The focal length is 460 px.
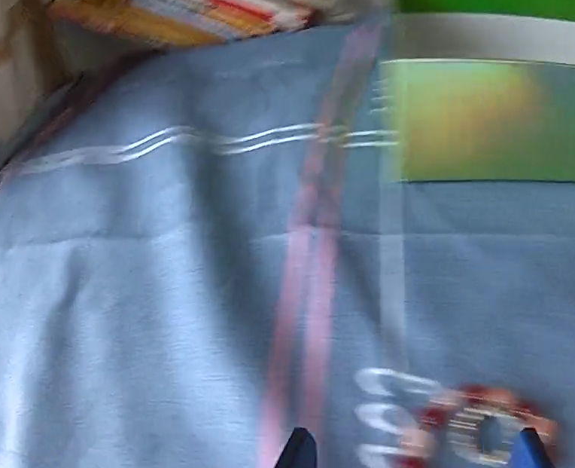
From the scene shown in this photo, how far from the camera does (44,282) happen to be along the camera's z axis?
0.846 feet

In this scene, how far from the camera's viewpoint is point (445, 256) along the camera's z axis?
202 millimetres

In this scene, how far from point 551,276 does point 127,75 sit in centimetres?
48.0

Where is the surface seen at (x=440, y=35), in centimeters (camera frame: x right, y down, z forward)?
(12.0, -17.7, 36.2)

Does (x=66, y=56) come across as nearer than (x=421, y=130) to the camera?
No

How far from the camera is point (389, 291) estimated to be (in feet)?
0.636

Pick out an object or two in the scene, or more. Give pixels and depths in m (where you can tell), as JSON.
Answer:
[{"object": "blue cloth", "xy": [111, 331], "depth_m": 0.215}, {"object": "silver ring", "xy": [487, 436]}]

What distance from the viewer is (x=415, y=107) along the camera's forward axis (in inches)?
8.37

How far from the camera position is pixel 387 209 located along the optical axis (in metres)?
0.234

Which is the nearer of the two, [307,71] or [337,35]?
[307,71]

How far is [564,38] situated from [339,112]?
222 mm

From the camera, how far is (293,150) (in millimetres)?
290

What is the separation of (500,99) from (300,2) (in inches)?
12.68

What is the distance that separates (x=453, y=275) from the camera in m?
0.193

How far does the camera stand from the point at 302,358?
178 millimetres

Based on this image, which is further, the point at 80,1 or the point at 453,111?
the point at 80,1

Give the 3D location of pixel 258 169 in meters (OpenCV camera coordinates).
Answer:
(-0.019, -0.039, 0.284)
